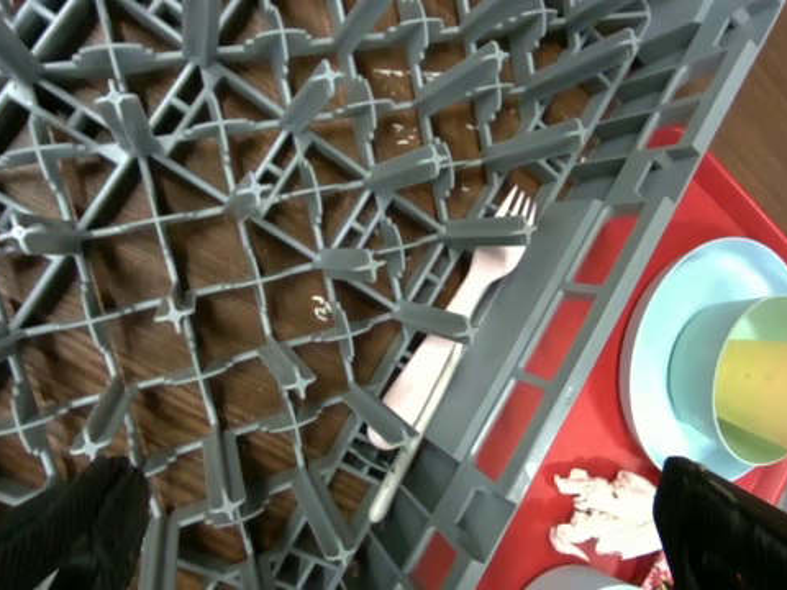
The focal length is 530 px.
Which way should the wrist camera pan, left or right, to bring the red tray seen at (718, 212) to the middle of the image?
Right
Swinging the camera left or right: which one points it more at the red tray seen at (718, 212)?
Right
